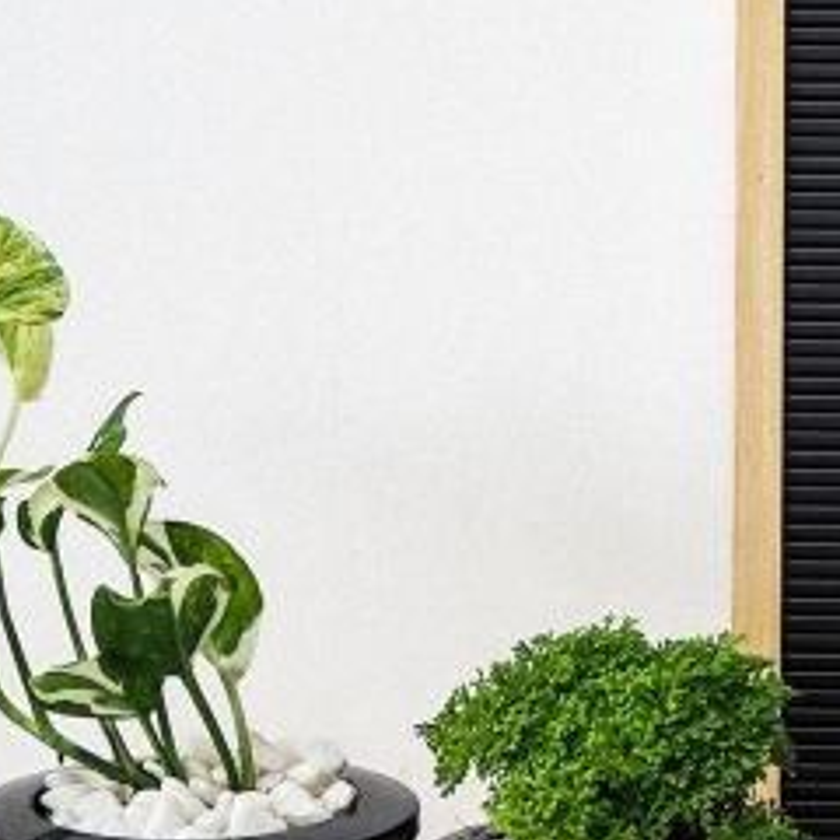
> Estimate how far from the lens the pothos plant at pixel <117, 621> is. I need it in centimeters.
I'd estimate 102.8 centimeters.
